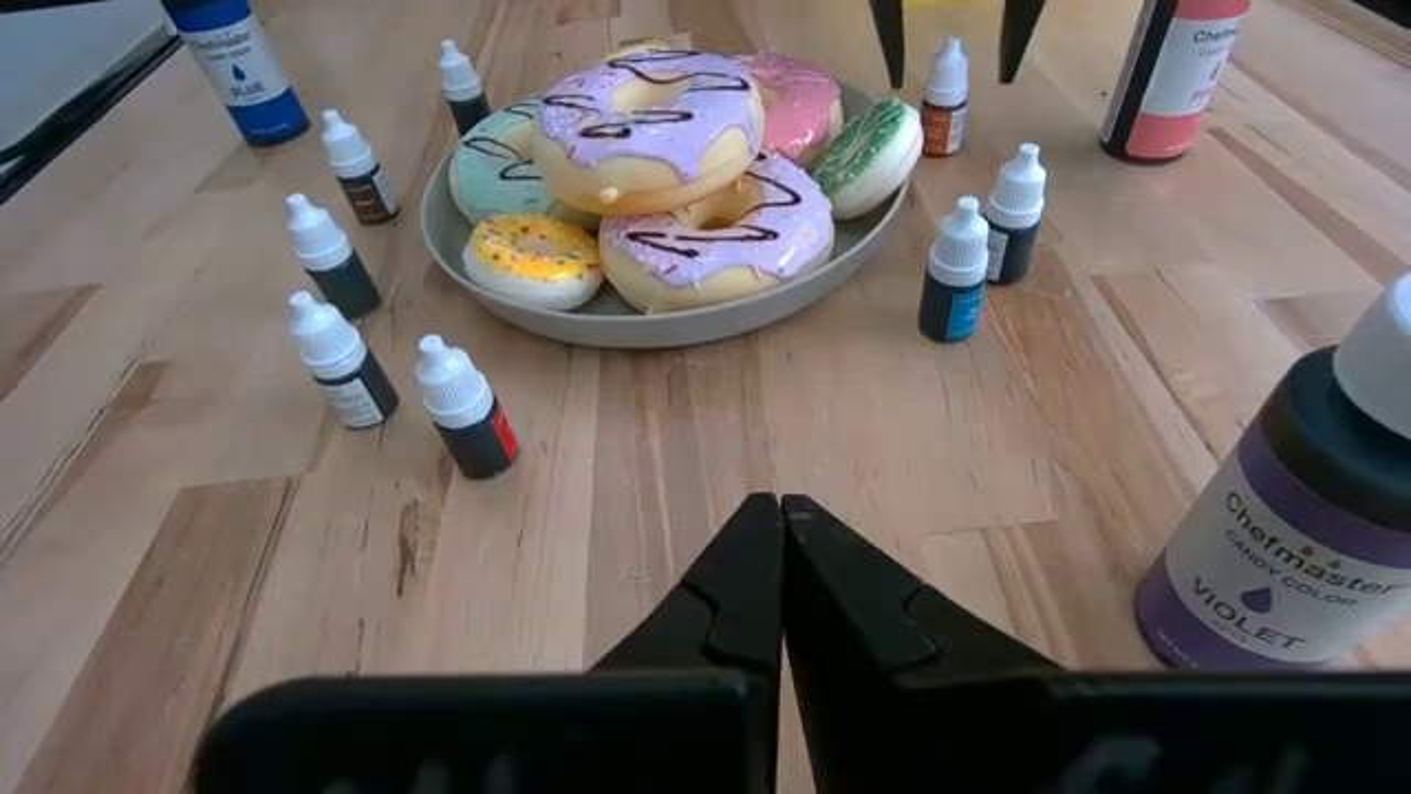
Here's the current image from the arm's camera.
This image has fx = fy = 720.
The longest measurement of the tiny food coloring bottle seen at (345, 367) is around 4.8 centimetres.
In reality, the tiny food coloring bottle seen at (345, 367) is 1.7 centimetres wide.
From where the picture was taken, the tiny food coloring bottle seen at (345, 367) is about 21.6 centimetres away.
